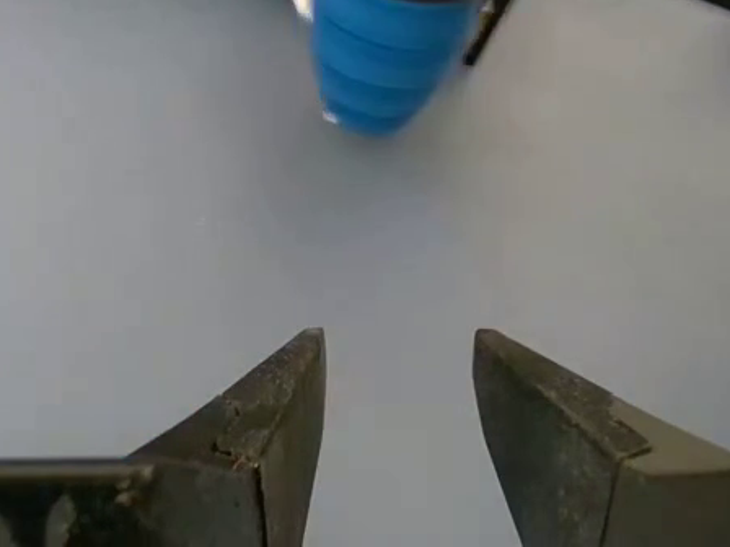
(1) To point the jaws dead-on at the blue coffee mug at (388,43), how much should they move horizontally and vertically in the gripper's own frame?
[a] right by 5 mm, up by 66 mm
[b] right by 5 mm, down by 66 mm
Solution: [a]
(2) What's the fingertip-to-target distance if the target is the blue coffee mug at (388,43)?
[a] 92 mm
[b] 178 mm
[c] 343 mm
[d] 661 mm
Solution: [b]
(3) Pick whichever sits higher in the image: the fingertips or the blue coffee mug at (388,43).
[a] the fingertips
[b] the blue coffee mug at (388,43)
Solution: [b]
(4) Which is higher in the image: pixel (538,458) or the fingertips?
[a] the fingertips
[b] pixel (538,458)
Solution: [a]
